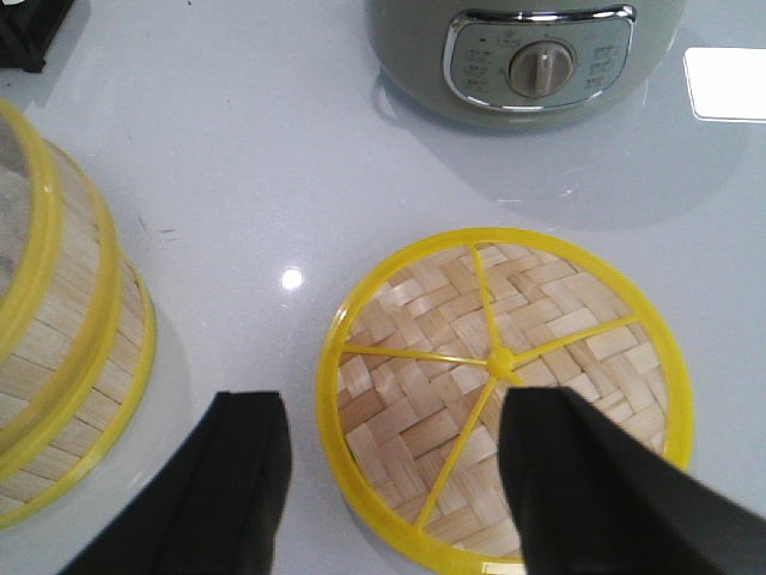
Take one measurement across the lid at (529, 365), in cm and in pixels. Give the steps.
True size ≈ 22.1 cm
Edge pixels: (342, 490), (638, 293)
Size in the image = √((638 − 342)² + (490 − 293)²) = 356 px
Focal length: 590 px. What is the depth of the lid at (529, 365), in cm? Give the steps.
Depth = focal length × true size ÷ size in the image = 590 × 22.1 ÷ 356 = 36.6 cm
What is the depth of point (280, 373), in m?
0.390
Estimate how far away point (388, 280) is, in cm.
39.4
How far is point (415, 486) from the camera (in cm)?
32.5
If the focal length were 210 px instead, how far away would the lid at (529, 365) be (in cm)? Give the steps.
Depth = focal length × true size ÷ size in the image = 210 × 22.1 ÷ 356 = 13.0 cm
